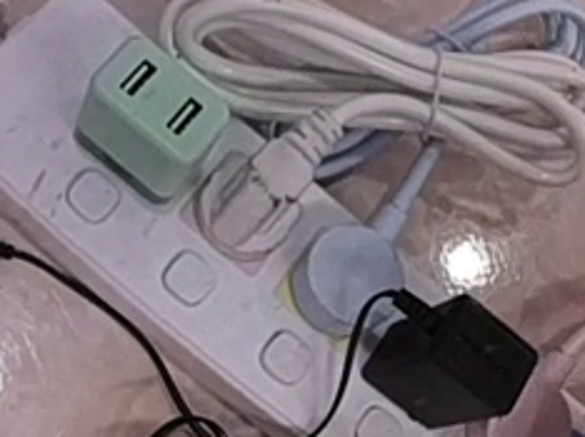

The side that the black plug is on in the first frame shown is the right.
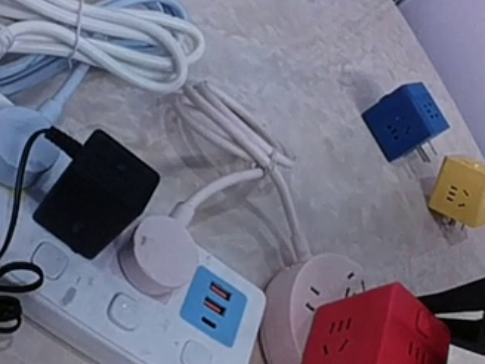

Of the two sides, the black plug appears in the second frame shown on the left.
